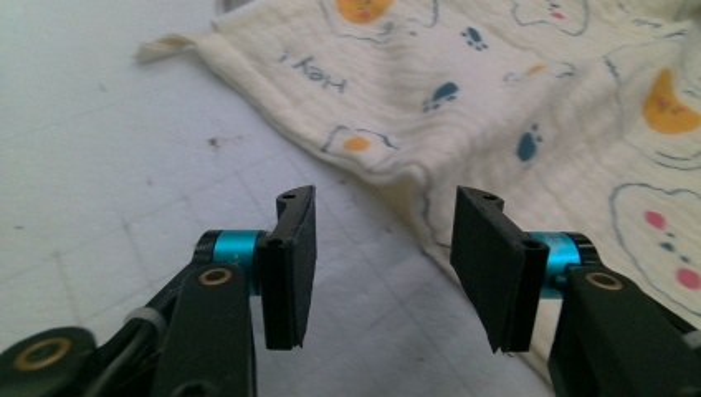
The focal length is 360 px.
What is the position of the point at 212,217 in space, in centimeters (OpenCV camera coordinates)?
(-4.6, 0.7, 11.9)

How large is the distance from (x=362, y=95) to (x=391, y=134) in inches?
1.03

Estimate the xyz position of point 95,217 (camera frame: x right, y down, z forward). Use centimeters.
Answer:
(-8.2, 0.7, 11.5)

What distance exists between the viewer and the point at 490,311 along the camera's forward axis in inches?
3.02

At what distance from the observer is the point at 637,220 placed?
0.138 meters

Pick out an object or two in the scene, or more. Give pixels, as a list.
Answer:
- cloth [515, 100]

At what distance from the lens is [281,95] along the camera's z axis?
15.6cm

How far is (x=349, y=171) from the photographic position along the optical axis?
0.137m

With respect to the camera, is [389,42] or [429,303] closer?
[429,303]

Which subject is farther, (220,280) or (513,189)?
(513,189)

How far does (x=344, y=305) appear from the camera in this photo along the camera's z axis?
108 millimetres

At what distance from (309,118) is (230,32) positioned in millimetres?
72

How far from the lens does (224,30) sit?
17.9 centimetres

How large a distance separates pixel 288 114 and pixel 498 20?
148 mm

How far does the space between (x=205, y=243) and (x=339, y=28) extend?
0.153 m

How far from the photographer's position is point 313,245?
92 millimetres

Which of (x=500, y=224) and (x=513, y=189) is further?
(x=513, y=189)

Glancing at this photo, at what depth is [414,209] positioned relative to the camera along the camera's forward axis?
0.121m
